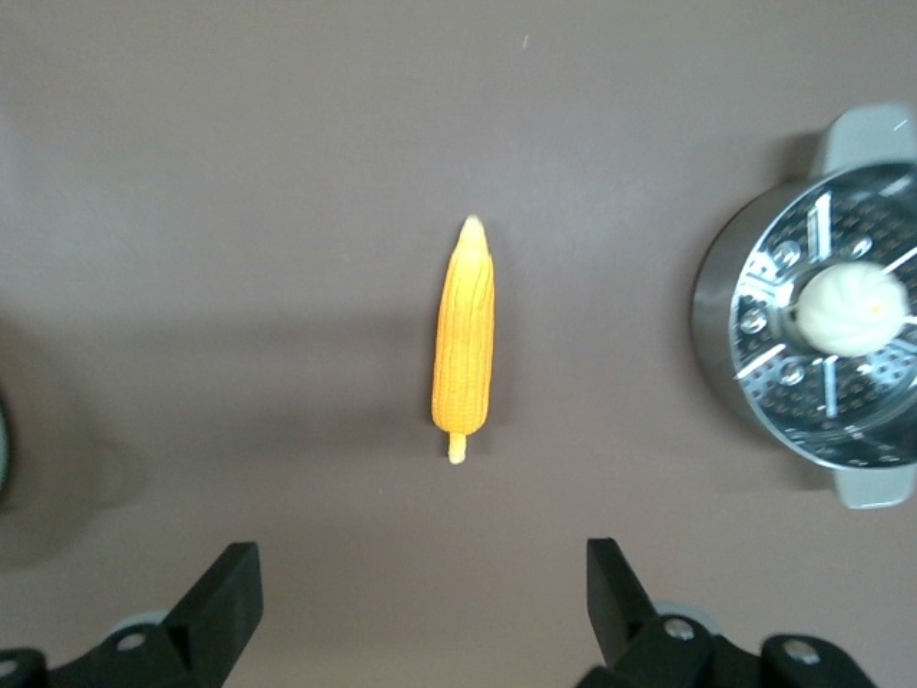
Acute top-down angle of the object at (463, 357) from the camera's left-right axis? approx. 86°
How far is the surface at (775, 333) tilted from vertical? approx. 89°
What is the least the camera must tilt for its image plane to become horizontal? approx. 9°
